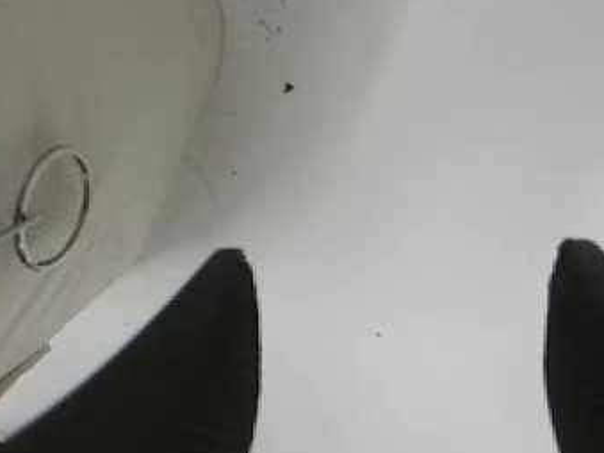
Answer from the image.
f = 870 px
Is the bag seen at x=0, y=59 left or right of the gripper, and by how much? 3.5 in left
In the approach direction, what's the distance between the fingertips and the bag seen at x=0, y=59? 3.5 in
